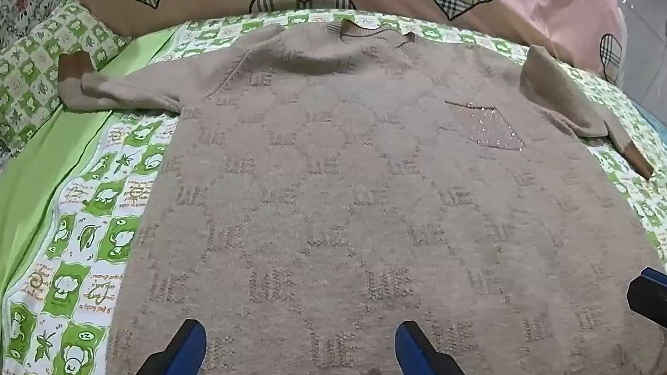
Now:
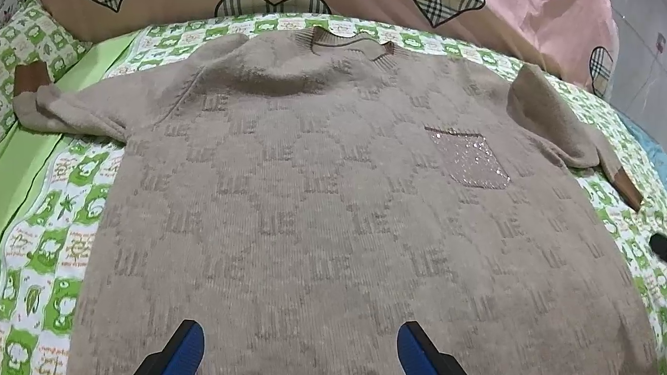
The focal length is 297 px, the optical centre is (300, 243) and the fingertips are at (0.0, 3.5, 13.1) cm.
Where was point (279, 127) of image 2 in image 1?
[319, 98]
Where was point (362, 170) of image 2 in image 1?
[392, 130]
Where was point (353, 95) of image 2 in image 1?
[380, 75]
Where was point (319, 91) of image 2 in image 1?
[351, 71]
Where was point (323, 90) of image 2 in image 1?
[354, 70]
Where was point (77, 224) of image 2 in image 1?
[135, 174]
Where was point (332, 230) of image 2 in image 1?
[369, 171]
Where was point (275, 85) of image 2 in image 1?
[313, 66]
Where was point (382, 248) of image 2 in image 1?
[413, 184]
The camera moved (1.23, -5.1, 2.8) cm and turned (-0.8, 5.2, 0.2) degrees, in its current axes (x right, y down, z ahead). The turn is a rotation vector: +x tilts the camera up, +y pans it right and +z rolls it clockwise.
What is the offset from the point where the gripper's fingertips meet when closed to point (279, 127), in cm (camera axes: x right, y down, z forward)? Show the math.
In image 1: (319, 98)
Lens distortion: too large to triangulate
Depth ≈ 25.9 cm
Right of the camera ≈ -2.0 cm
Down from the camera ≈ -10.7 cm
From the fingertips = (right, down, depth) - fingertips = (-2.0, -10.7, 25.9) - (0.0, 3.5, 13.1) = (-2.0, -14.2, 12.8) cm
Is that point where the fingertips would close? no
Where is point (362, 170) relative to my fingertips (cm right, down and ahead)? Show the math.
In image 1: (392, 130)
Lens distortion: too large to triangulate
Depth ≈ 23.2 cm
Right of the camera ≈ 5.0 cm
Down from the camera ≈ -5.9 cm
From the fingertips = (right, down, depth) - fingertips = (5.0, -5.9, 23.2) - (0.0, 3.5, 13.1) = (5.0, -9.4, 10.1) cm
Is that point where the fingertips would close? no
